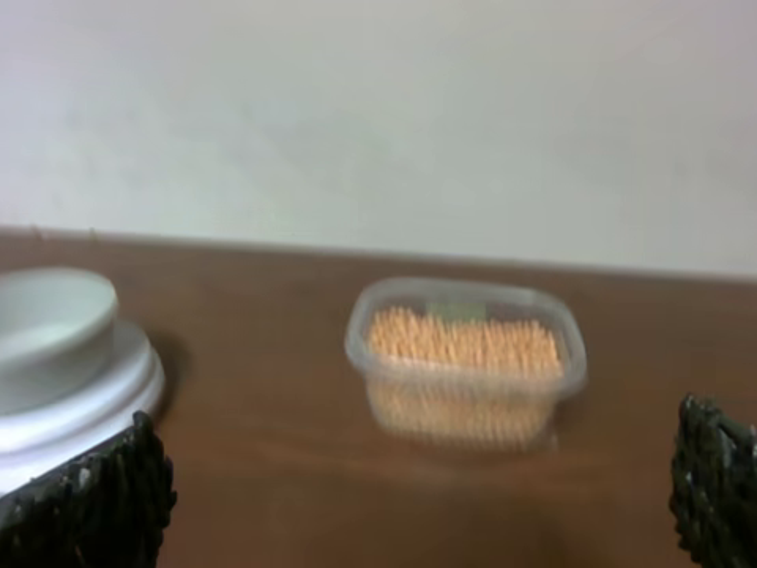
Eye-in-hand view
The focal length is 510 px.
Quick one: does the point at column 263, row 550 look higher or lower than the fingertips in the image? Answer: lower
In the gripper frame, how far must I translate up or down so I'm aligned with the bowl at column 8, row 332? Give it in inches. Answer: 4.3 down
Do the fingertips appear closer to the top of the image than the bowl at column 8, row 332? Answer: no
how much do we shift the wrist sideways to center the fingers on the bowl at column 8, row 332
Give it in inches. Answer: 11.2 left
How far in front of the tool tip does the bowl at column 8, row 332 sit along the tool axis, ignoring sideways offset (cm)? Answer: 23.7
